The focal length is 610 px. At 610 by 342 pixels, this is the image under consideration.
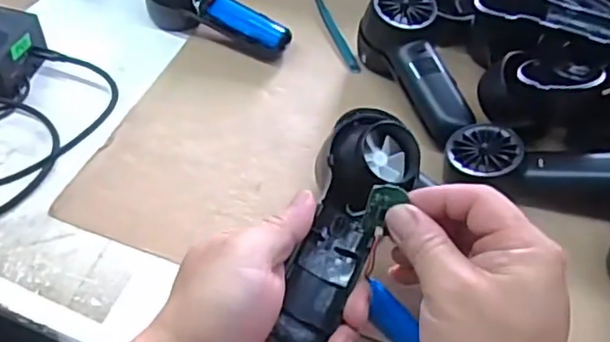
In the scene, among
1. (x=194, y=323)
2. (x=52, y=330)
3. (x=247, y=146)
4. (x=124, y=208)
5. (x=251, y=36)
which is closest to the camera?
(x=194, y=323)

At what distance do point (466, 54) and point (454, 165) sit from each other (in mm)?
173

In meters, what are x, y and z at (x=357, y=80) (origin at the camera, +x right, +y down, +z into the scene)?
(0.048, -0.083, 0.560)

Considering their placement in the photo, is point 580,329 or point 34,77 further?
point 34,77

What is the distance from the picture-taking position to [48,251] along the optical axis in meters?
0.431

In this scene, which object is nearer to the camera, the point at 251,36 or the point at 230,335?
the point at 230,335

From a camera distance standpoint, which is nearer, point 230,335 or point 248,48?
point 230,335

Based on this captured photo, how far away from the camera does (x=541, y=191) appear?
1.507ft

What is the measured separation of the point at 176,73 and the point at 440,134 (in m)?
0.242

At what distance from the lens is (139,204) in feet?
1.510

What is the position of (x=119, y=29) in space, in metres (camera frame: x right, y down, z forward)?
(-0.184, -0.140, 0.600)

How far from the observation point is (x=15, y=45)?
0.512 meters

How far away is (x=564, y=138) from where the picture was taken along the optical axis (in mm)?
519

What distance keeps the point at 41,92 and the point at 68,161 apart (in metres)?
0.091

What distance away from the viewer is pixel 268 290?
312 millimetres

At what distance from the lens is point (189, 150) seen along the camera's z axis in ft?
1.631

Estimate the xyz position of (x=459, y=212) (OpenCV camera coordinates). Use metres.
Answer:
(0.085, 0.023, 0.338)

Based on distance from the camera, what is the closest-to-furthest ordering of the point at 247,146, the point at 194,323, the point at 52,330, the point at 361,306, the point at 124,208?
1. the point at 194,323
2. the point at 361,306
3. the point at 52,330
4. the point at 124,208
5. the point at 247,146

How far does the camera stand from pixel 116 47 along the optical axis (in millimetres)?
583

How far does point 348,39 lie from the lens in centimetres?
59.2

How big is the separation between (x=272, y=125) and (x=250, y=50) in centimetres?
9.1

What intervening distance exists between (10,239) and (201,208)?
5.47 inches

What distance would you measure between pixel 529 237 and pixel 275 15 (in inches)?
15.08
